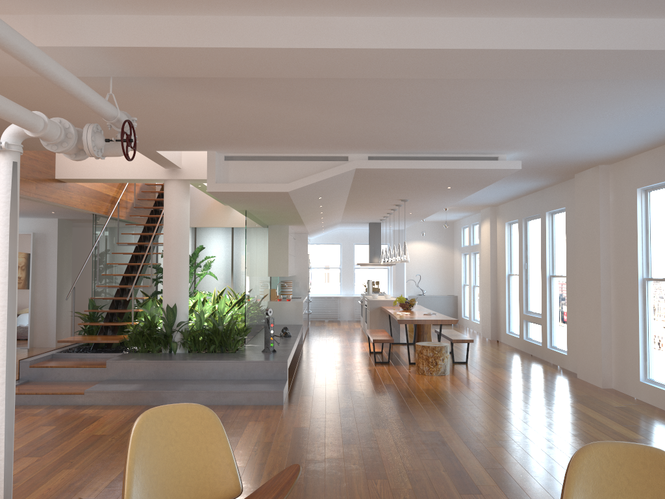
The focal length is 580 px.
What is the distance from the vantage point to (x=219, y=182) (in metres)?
6.36

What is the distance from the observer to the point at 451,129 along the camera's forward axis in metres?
5.25

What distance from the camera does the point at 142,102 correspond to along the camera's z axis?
4.41 m

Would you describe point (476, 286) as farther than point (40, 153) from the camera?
Yes

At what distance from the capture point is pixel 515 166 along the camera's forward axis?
6264 millimetres

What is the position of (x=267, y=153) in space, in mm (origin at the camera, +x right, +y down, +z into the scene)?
(-721, -1059, 6364)

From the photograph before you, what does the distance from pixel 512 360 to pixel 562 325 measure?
3.12 feet

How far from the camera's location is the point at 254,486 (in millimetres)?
3788

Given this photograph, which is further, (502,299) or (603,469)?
(502,299)

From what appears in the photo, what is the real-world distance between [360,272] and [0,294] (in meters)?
13.2

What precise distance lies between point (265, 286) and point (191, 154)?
3820mm

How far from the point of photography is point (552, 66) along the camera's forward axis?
3387 millimetres

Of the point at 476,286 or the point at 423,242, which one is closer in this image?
the point at 476,286

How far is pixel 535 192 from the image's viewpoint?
31.3 ft

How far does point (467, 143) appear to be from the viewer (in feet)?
19.1

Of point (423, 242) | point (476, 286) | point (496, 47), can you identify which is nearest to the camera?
point (496, 47)

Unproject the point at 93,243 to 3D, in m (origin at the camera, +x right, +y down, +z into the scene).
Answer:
(-3.70, -0.09, 8.92)

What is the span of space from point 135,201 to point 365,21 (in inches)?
312

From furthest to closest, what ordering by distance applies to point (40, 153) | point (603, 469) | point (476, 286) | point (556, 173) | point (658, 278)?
point (476, 286) > point (556, 173) > point (40, 153) > point (658, 278) > point (603, 469)

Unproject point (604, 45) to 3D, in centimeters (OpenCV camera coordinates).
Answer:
(148, -110, 312)

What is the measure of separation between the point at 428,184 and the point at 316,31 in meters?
4.56

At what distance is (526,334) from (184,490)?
8406mm

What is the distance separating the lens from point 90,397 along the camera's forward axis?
6049mm
